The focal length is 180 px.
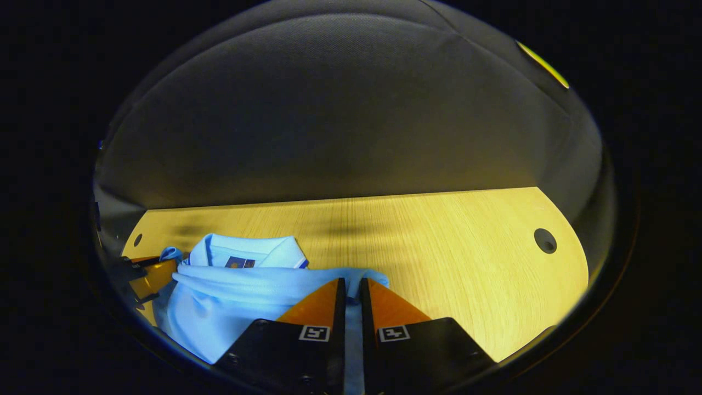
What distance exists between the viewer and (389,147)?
0.185m

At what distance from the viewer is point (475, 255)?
0.156 m

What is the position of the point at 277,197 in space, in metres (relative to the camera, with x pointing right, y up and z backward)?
(-0.112, 0.009, -0.252)

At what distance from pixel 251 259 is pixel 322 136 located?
178 mm

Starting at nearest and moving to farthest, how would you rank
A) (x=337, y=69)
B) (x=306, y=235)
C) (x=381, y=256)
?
1. (x=337, y=69)
2. (x=381, y=256)
3. (x=306, y=235)

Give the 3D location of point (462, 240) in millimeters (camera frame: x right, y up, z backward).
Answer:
(134, -51, -177)

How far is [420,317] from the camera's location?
7.4 cm

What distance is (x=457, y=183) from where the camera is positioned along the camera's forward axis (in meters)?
0.230

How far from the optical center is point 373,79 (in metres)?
0.118

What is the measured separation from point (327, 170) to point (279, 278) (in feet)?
0.493

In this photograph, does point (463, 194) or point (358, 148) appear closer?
point (358, 148)

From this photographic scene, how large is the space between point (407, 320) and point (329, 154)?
191 millimetres

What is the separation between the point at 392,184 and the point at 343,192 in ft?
0.229

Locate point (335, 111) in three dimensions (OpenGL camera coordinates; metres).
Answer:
(-0.015, 0.099, -0.148)

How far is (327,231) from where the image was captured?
0.209 m

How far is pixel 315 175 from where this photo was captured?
221 mm

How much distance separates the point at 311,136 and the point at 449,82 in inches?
6.22

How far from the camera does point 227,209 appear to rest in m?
0.258

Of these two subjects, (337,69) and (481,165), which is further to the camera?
(481,165)

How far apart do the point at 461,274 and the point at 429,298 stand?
4.6cm

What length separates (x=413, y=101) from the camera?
135 mm

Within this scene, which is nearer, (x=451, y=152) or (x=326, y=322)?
(x=326, y=322)

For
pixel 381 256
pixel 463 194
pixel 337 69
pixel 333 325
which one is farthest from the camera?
pixel 463 194
